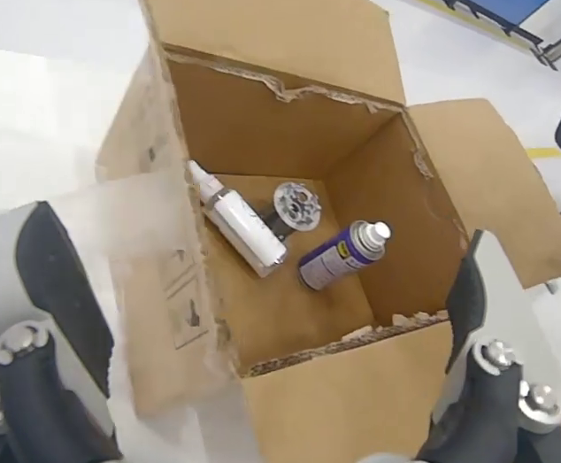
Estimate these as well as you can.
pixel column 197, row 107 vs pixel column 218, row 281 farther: pixel column 218, row 281
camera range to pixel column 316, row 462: 22cm
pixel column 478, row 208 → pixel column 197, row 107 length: 31cm
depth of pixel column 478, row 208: 45cm
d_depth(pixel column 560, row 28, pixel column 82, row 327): 431cm
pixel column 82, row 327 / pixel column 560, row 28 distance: 572cm
